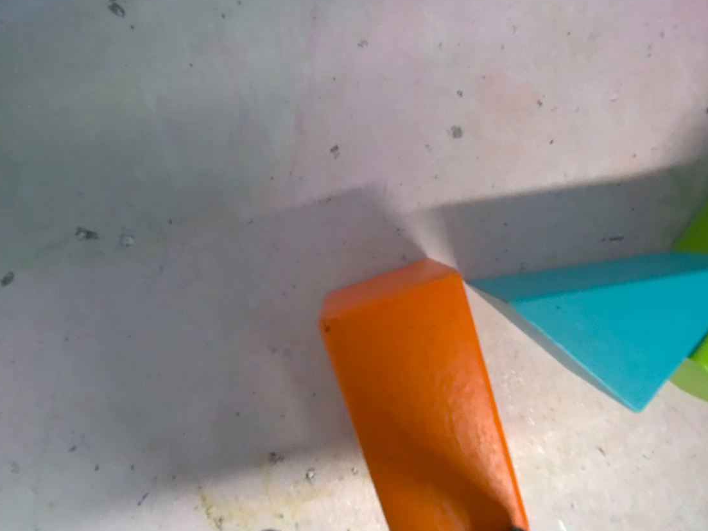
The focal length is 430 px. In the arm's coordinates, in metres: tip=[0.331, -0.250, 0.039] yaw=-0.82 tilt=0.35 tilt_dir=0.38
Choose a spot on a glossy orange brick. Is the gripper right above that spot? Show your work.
Glossy orange brick: pixel (456, 518)
Spot straight below the gripper: (392, 527)
Offset right in the picture: about 0.012 m
Offset up in the picture: about 0.005 m
Picture right, in the arm's axes = (cos(yaw), sin(yaw)) = (cos(-0.82), sin(-0.82)) = (0.682, -0.731)
Picture up, in the arm's axes = (-sin(yaw), cos(yaw)) = (0.731, 0.682)
Move = offset right * picture right + offset up * picture up = 0.012 * (0.682, -0.731) + 0.005 * (0.731, 0.682) = (0.012, -0.005) m
Goal = tip + move = (0.331, -0.250) + (0.012, -0.005) = (0.343, -0.255) m
Length of the move = sqrt(0.012^2 + (-0.005)^2) = 0.013 m
Lined up (within 0.02 m)? 0.013 < 0.02, so yes
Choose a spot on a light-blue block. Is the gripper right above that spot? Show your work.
Light-blue block: pixel (619, 318)
Spot straight below the gripper: (392, 527)
Offset right in the picture: about 0.047 m
Offset up in the picture: about 0.044 m
Picture right, in the arm's axes = (cos(yaw), sin(yaw)) = (cos(-0.82), sin(-0.82)) = (0.682, -0.731)
Picture up, in the arm's axes = (-sin(yaw), cos(yaw)) = (0.731, 0.682)
Move = offset right * picture right + offset up * picture up = 0.047 * (0.682, -0.731) + 0.044 * (0.731, 0.682) = (0.064, -0.004) m
Goal = tip + move = (0.331, -0.250) + (0.064, -0.004) = (0.395, -0.254) m
Length of the move = sqrt(0.064^2 + (-0.004)^2) = 0.064 m
Lined up (within 0.02 m)? 0.064 >= 0.02, so no
